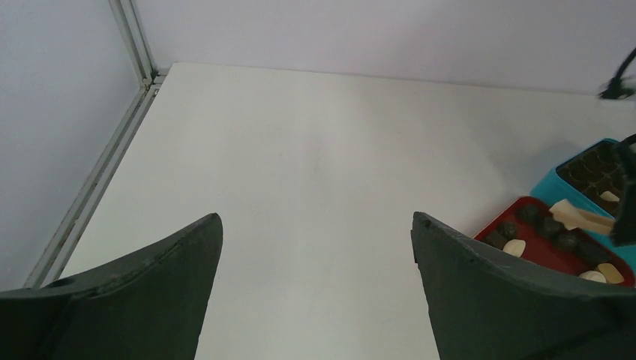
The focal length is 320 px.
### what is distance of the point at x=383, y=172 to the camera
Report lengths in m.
That's 0.516 m.

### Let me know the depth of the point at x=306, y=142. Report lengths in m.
Close to 0.547 m.

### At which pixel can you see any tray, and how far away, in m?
x=525, y=207, 0.476 m

